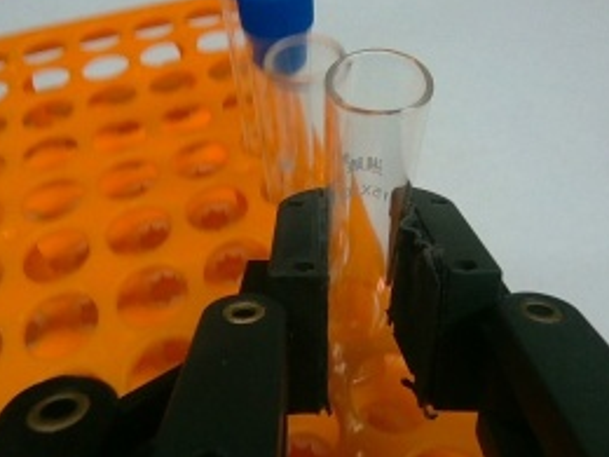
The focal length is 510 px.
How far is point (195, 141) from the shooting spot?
169 millimetres

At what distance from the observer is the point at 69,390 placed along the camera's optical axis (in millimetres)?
62

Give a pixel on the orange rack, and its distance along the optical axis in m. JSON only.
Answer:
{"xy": [55, 275], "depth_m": 0.144}

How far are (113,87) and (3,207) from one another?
6.4 cm

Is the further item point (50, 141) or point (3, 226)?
point (50, 141)

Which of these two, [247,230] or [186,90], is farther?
[186,90]

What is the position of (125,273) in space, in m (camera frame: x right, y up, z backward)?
(-0.047, -0.012, -0.136)

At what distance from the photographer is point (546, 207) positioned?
0.678 ft

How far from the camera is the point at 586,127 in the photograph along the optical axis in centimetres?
23.7

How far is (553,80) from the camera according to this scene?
0.857 ft

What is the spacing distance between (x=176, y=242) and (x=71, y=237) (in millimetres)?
32

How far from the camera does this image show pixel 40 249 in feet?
0.477

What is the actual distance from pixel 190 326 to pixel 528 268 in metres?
0.128

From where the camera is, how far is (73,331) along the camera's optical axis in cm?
13.1

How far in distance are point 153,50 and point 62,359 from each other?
0.138 m

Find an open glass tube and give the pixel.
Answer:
[375, 158]

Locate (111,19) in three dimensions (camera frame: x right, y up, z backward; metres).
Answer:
(-0.085, 0.092, -0.223)

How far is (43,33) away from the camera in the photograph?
21.8cm

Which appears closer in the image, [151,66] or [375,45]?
[151,66]
